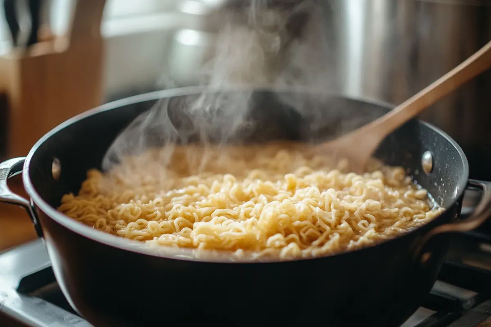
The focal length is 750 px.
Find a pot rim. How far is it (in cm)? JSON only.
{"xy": [183, 251], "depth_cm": 44.7}
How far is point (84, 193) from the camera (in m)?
0.648
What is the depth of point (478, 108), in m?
0.645
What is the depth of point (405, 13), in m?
0.652
